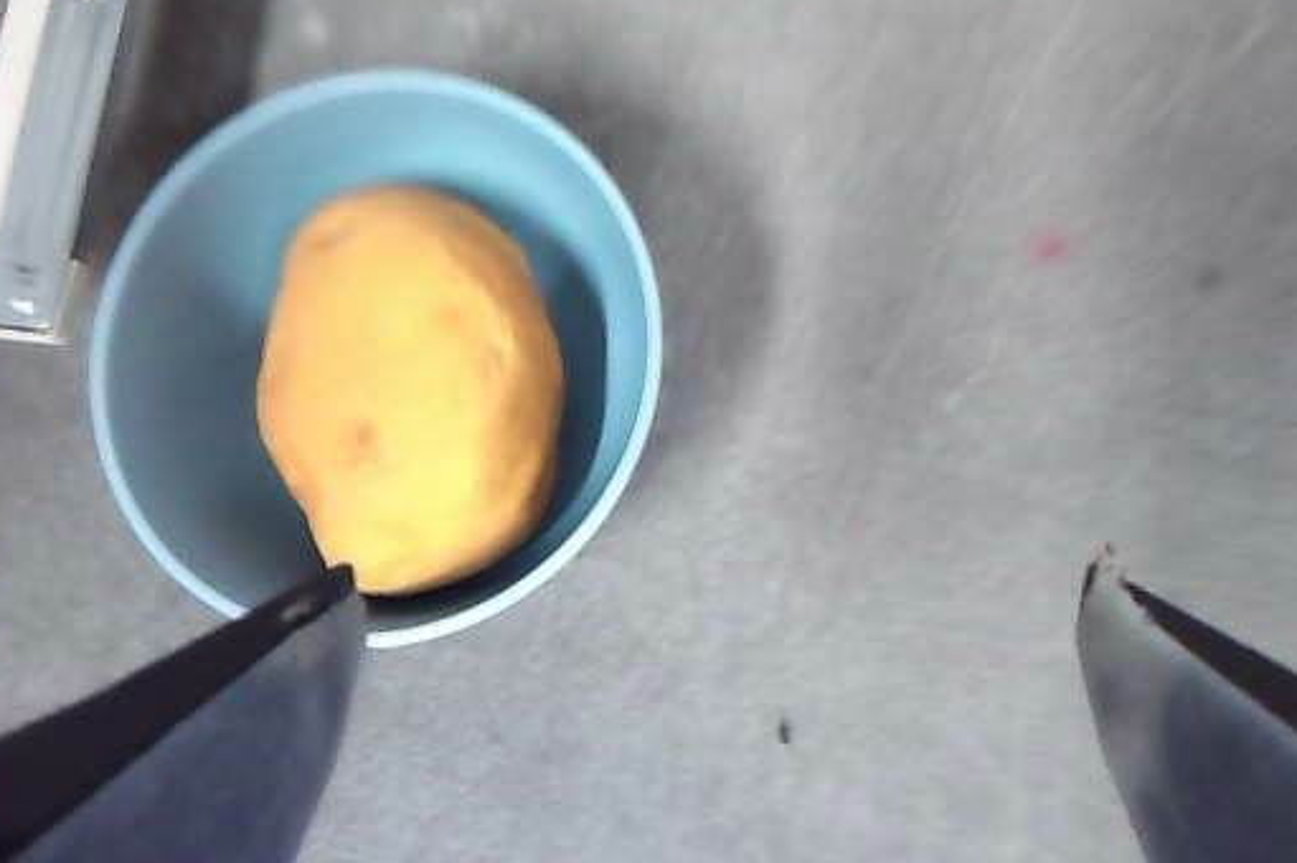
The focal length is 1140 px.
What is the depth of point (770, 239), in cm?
29.1
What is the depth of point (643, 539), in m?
0.28
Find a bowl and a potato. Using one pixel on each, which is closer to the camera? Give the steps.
Bowl: at (176, 361), depth ≈ 26.1 cm
Potato: at (412, 387), depth ≈ 23.4 cm
Depths: 23.4 < 26.1
Answer: potato
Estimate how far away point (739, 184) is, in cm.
29.4
